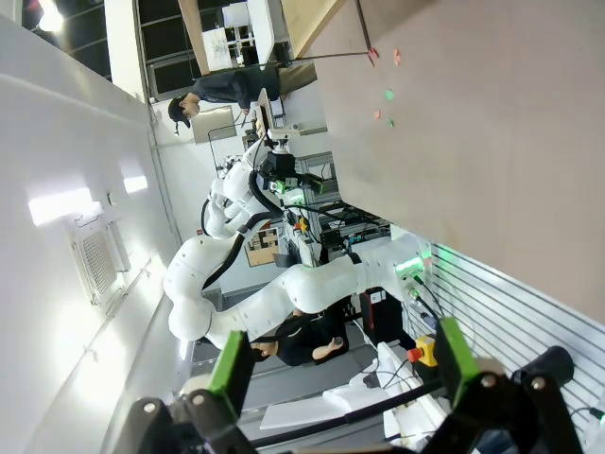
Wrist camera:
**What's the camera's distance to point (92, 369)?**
about 2.23 meters

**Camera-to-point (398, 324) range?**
about 2.22 meters

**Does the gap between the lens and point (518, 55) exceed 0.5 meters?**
no

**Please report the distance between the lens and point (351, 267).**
about 0.89 meters

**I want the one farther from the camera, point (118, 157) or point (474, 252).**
point (118, 157)

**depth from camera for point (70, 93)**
about 2.70 meters

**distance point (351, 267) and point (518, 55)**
about 0.68 meters

